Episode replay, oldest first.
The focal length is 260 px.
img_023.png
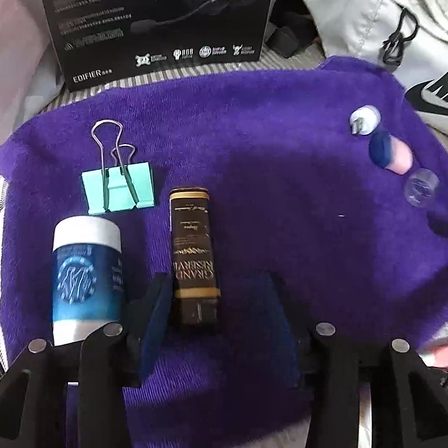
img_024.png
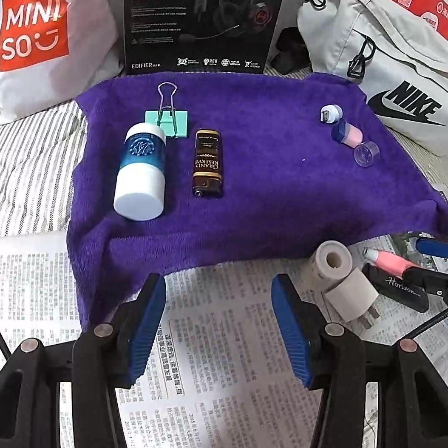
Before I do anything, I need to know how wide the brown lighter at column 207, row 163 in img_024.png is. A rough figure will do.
roughly 24 mm

